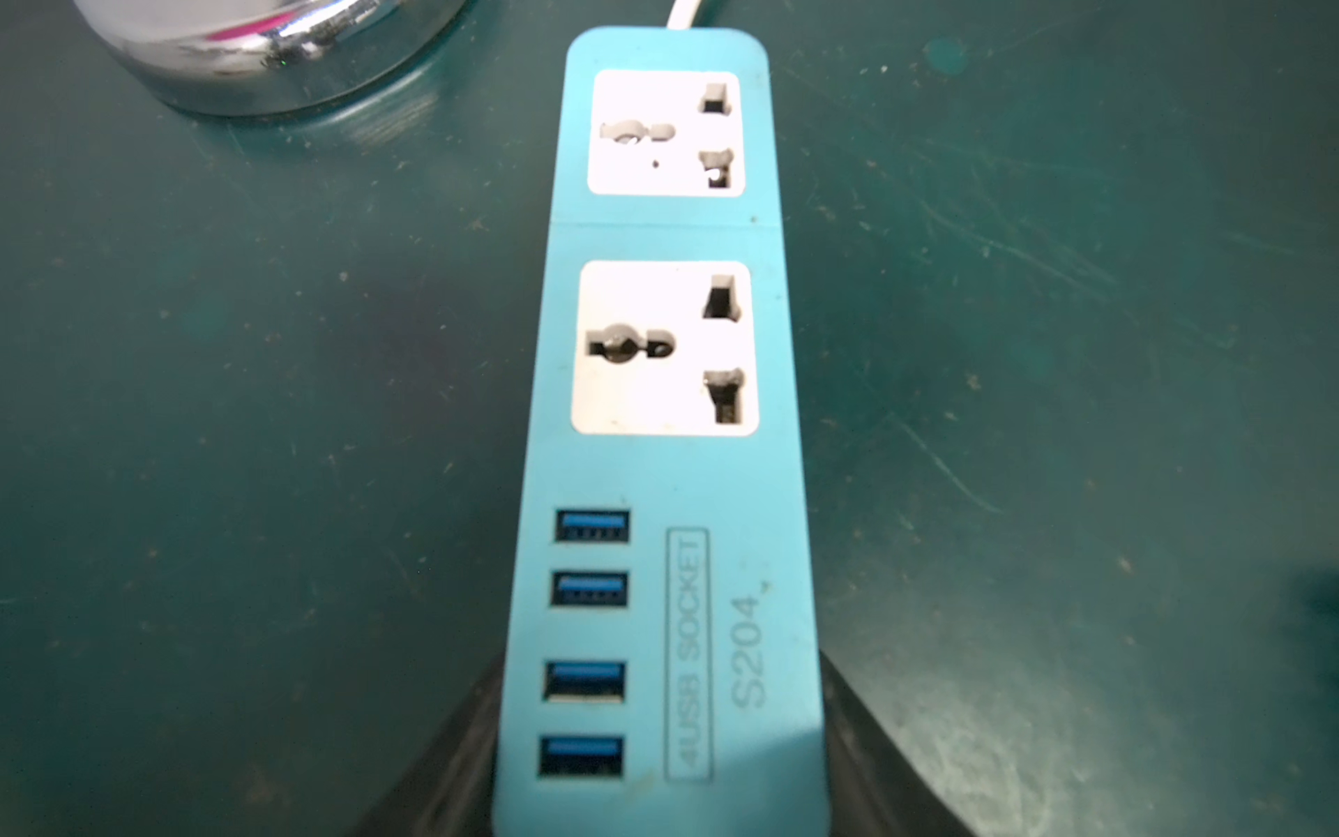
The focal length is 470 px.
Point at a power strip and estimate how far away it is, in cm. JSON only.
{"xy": [667, 470], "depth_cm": 8.1}
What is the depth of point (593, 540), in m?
0.08
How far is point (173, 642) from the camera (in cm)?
10.6
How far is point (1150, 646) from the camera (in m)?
0.09
